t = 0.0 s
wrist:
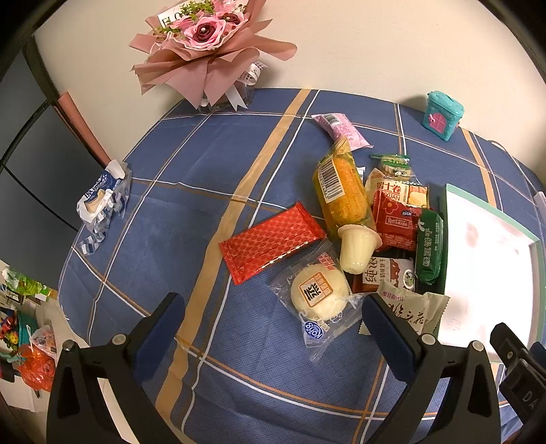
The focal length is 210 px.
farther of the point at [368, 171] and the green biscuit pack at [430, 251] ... point at [368, 171]
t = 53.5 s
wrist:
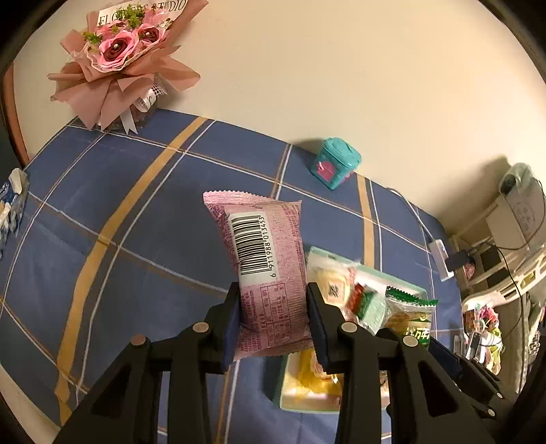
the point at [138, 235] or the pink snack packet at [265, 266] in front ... pink snack packet at [265, 266]
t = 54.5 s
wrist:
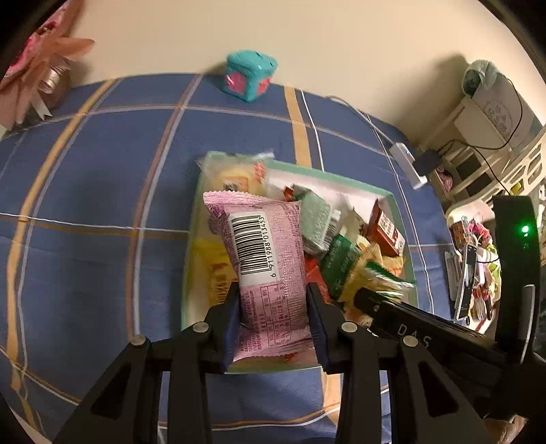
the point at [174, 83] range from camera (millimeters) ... 312
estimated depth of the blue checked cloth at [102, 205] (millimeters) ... 192
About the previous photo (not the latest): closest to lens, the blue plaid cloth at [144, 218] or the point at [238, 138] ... blue plaid cloth at [144, 218]
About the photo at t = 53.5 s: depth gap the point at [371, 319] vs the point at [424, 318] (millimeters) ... 142
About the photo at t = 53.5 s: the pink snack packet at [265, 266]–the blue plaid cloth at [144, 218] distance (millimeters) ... 261
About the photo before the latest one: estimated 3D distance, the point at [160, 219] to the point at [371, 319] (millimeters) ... 346
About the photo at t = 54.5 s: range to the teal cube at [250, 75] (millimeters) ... 284
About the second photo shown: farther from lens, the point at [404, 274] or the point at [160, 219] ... point at [404, 274]
